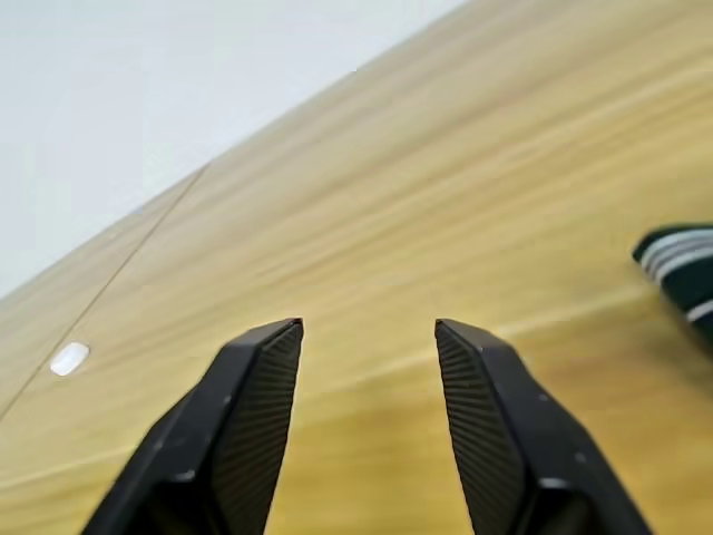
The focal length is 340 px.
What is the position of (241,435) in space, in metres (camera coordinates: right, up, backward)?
(-0.022, -0.027, -0.062)

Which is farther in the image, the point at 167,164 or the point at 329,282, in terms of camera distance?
the point at 167,164

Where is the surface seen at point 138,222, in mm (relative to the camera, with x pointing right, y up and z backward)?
(-378, 112, -575)

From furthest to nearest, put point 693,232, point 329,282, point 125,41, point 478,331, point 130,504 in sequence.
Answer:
point 125,41 > point 329,282 > point 693,232 > point 478,331 > point 130,504

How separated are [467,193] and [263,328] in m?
0.162

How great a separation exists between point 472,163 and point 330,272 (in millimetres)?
118

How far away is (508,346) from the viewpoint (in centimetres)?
7.7

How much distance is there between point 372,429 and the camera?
135 mm

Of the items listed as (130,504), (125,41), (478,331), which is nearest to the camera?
(130,504)

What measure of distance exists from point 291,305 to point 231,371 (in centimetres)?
15.3

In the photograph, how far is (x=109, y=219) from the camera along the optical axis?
635 mm

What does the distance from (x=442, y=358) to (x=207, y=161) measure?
621mm

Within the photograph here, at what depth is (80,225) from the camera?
0.636m

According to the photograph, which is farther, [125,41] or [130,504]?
[125,41]

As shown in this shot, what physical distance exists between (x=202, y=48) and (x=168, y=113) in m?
0.114

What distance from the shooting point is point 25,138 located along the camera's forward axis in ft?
1.730

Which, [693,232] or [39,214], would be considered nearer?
[693,232]

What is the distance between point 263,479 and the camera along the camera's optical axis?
70 millimetres

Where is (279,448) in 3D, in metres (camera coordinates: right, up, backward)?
(-0.020, -0.038, -0.081)

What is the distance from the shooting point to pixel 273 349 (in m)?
0.077

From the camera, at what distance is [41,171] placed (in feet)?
1.846

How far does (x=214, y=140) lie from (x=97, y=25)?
0.645ft

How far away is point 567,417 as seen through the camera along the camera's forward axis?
61 mm
